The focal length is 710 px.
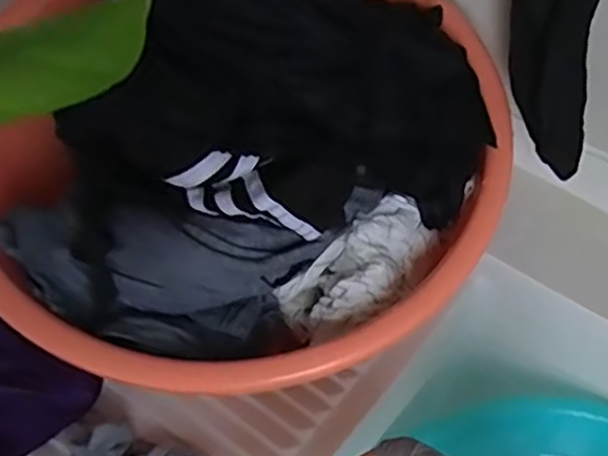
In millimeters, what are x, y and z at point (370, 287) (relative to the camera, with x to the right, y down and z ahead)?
(43, 38, 452)

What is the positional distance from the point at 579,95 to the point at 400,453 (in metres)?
0.283

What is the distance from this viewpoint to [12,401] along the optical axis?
49.9cm

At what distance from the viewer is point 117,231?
45.3cm

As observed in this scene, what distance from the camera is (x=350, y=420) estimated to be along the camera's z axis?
0.517m

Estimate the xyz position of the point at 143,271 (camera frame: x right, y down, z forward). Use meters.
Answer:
(-0.092, 0.028, 0.442)

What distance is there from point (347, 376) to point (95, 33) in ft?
1.501

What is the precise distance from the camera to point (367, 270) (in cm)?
45.8

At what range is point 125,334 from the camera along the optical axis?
448 millimetres

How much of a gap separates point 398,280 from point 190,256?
13.5cm

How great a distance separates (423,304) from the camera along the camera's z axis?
42.6 centimetres

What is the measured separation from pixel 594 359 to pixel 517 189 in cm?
17.9

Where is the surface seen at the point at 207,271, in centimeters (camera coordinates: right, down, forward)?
(-5.5, 2.8, 43.7)

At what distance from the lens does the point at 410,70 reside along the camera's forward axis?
49.1cm

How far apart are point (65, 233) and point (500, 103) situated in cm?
29.2

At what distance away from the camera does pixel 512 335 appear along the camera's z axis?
631 millimetres

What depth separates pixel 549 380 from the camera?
0.633 m

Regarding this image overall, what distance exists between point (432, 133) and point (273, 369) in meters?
0.190
